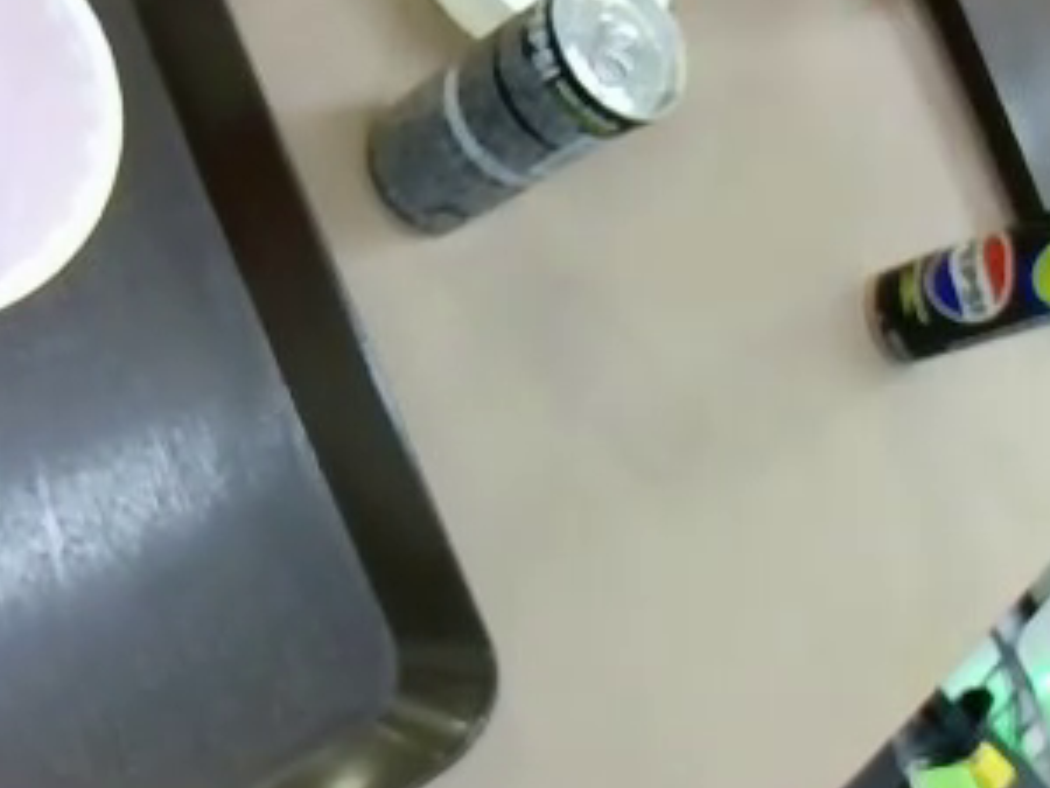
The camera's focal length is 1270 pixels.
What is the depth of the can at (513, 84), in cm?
39.8
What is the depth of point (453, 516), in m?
0.431
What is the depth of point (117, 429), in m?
0.362
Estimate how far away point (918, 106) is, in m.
0.703
